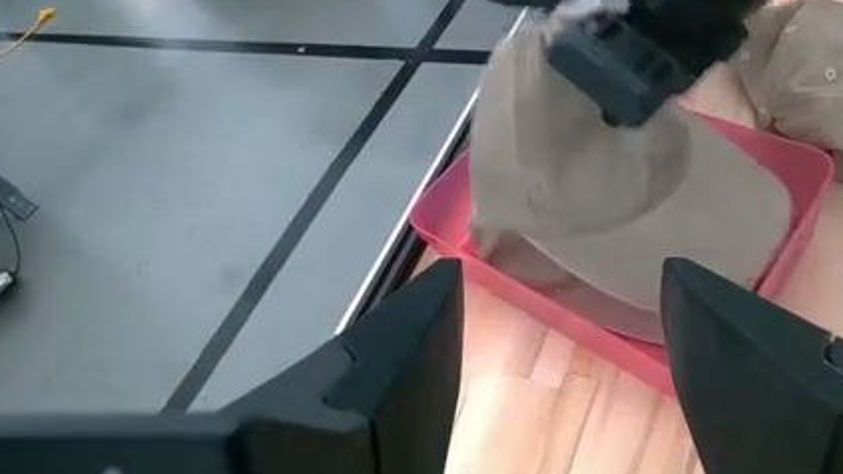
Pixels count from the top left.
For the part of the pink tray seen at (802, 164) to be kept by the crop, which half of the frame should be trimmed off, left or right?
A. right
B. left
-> B. left
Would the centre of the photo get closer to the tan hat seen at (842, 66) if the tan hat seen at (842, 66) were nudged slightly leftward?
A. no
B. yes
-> B. yes
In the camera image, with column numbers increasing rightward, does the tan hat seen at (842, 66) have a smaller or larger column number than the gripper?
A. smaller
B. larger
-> B. larger
